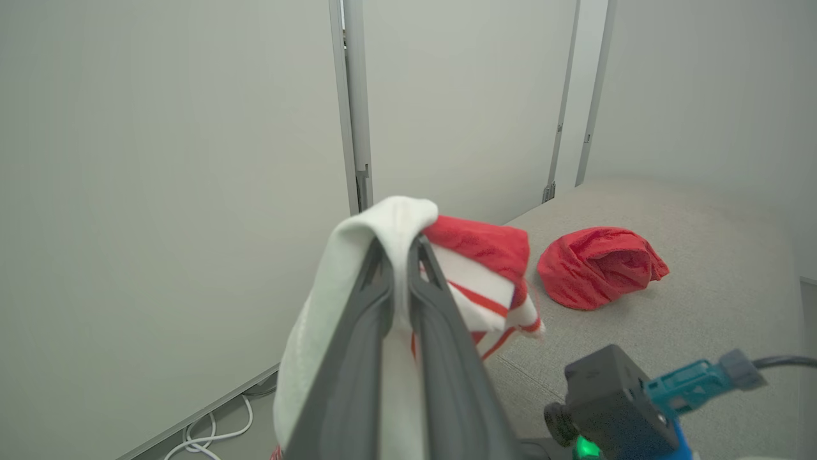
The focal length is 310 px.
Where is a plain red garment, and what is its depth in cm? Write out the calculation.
Location: (600, 266)
Edges: (585, 229), (615, 299)
Size in pixels = sqrt((615 - 585)^2 + (299 - 229)^2) = 76 px
Physical size ≈ 11.2 cm
Distance = focal length * physical size / size in pixels = 310 * 11.2 / 76 = 45.7 cm
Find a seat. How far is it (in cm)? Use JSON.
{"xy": [703, 306], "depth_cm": 45.2}
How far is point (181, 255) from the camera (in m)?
0.539
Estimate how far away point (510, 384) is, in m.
0.406
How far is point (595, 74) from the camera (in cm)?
128.3
